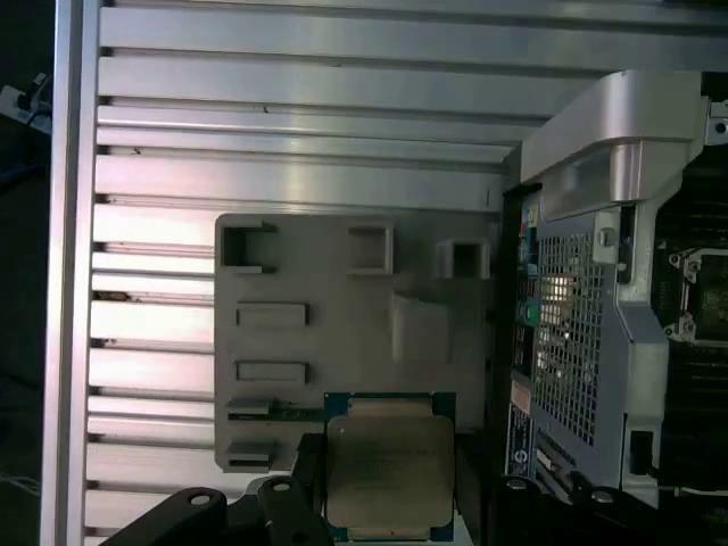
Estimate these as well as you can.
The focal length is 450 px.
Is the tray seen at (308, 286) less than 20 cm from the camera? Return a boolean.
false
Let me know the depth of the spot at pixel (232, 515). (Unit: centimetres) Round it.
approximately 11 cm
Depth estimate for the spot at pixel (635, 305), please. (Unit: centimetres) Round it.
approximately 21 cm
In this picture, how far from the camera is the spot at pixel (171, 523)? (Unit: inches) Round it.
approximately 4 in
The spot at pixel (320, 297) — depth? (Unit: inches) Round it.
approximately 14 in
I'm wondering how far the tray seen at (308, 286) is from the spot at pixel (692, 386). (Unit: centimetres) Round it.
approximately 31 cm
